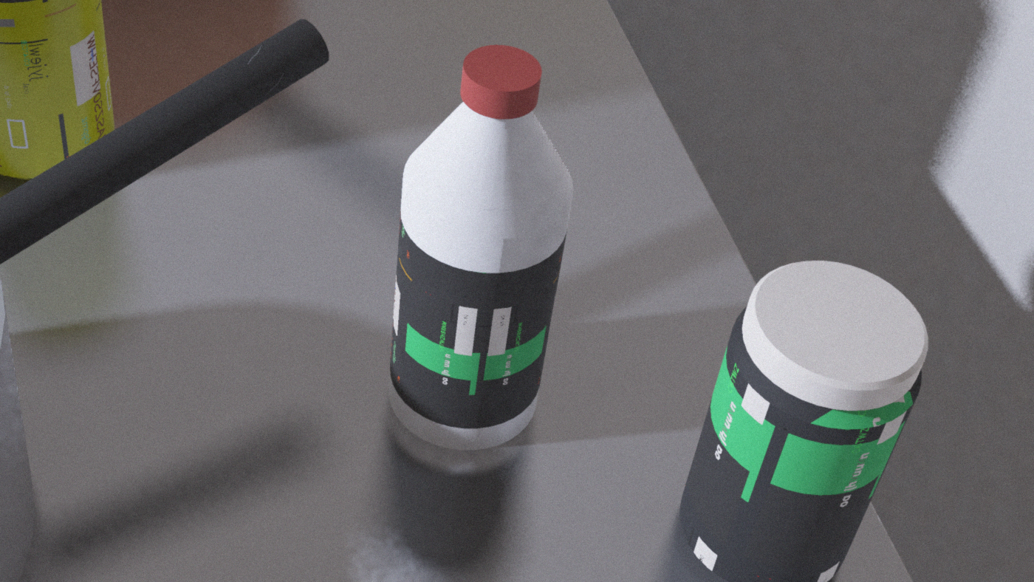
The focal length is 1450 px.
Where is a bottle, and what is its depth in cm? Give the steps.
Pixel: (478, 260)
Edges: (398, 241), (562, 253)
Size in pixels = sqrt((562 - 398)^2 + (253 - 241)^2) = 164 px
Actual size: about 6.7 cm
Distance = focal length * actual size / size in pixels = 1450 * 6.7 / 164 = 59.2 cm
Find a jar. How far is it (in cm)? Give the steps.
Pixel: (802, 422)
Edges: (711, 400), (891, 454)
Size in pixels = sqrt((891 - 711)^2 + (454 - 400)^2) = 188 px
Actual size: about 7.1 cm
Distance = focal length * actual size / size in pixels = 1450 * 7.1 / 188 = 54.8 cm
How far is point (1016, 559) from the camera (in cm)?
99.4
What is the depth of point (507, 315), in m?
0.595
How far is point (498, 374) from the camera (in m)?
0.620
